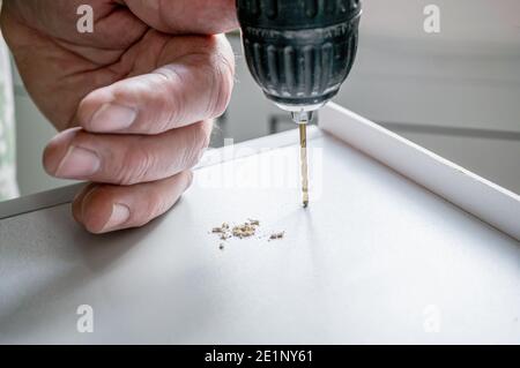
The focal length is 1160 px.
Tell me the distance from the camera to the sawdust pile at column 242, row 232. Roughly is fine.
449 millimetres.
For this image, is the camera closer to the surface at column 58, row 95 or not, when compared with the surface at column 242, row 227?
No.
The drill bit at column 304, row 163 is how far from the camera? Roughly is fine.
454 millimetres.
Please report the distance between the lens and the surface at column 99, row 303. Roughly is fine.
410 millimetres.
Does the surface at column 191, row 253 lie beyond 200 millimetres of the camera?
Yes.
